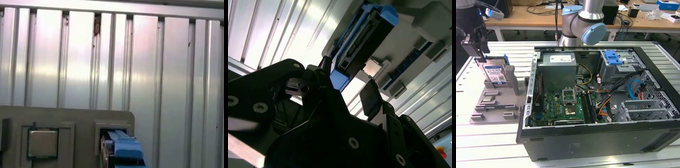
Seen from the camera, the square chip @ (42,143) lies at a depth of 11 inches.
The distance from the camera to the point at (98,25) is 13 inches.
The point at (146,153) has a depth from the camera of 12 inches.
